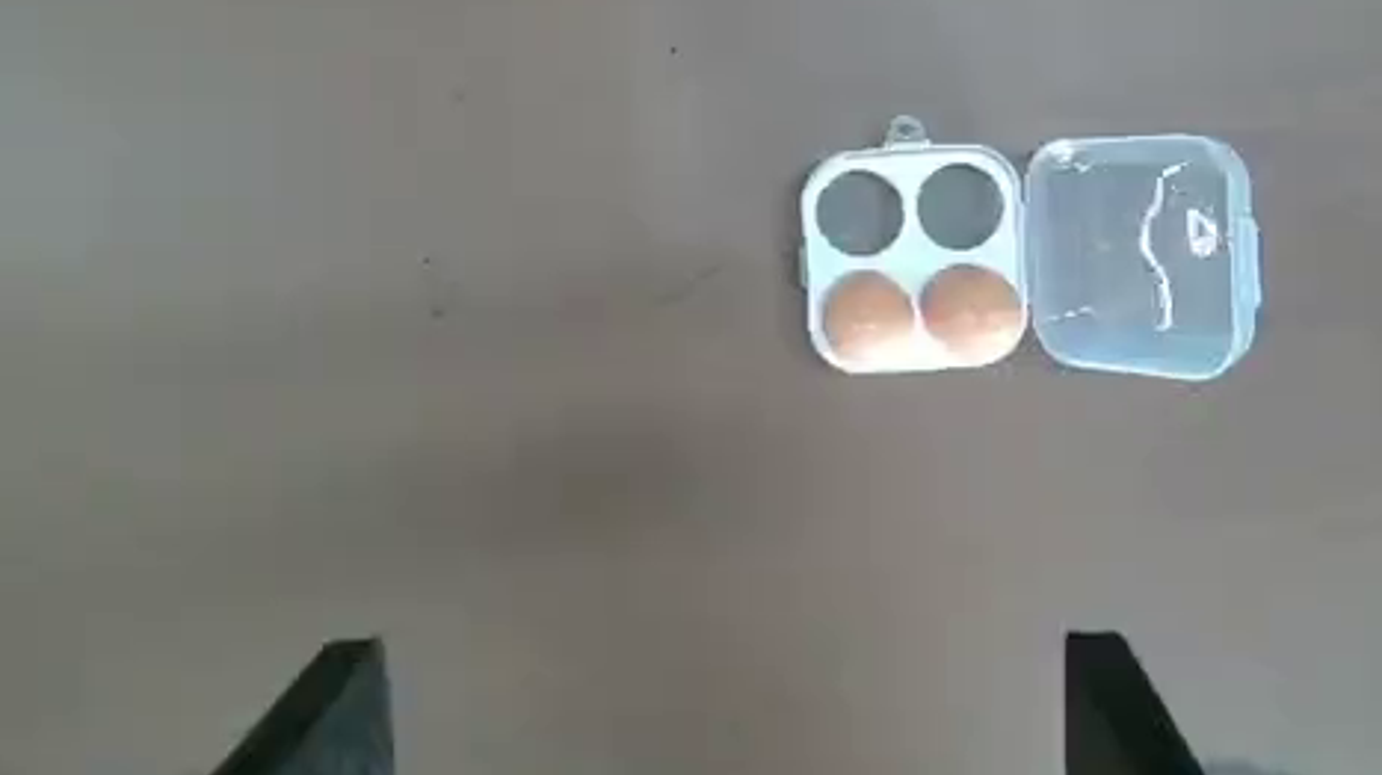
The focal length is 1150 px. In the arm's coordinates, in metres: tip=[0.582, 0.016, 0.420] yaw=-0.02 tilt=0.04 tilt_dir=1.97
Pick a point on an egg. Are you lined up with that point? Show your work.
Egg: pixel (969, 303)
Where the gripper would land: (800, 286)
Error right in the picture ≈ 0.079 m
Error up in the picture ≈ -0.003 m
Picture right, in the arm's axes = (cos(yaw), sin(yaw)) = (cos(-0.02), sin(-0.02)) = (1.000, -0.020)
Picture up, in the arm's axes = (-sin(yaw), cos(yaw)) = (0.020, 1.000)
Move = error right × picture right + error up × picture up = 0.079 × (1.000, -0.020) + (-0.003) × (0.020, 1.000) = (0.079, -0.005) m
Goal = tip + move = (0.582, 0.016) + (0.079, -0.005) = (0.661, 0.011) m
Length of the move = √(0.079² + (-0.005)²) = 0.079 m
Lined up (within 0.02 m)? 0.079 ≥ 0.02, so no
